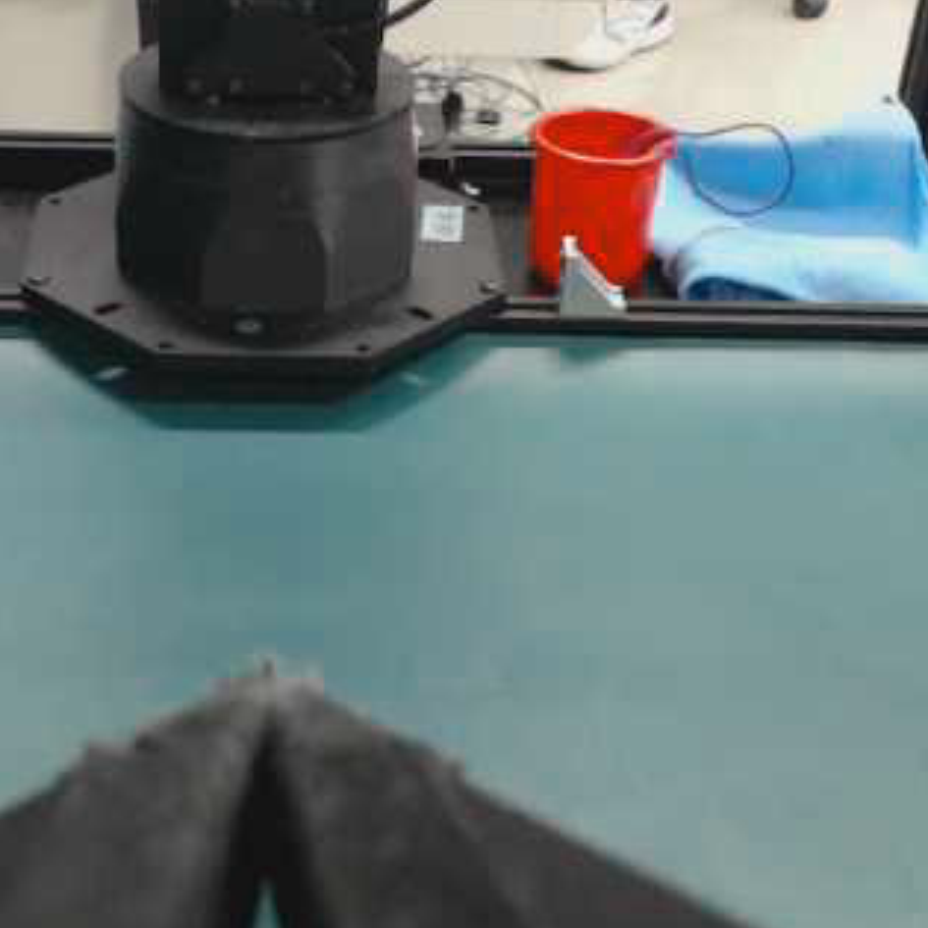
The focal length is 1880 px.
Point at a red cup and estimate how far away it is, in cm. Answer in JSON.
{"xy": [599, 187], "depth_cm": 80.5}
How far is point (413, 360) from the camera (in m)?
0.787
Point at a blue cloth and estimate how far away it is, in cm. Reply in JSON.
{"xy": [823, 219], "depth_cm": 88.5}
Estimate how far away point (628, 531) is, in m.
0.683
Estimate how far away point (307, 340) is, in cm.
74.2
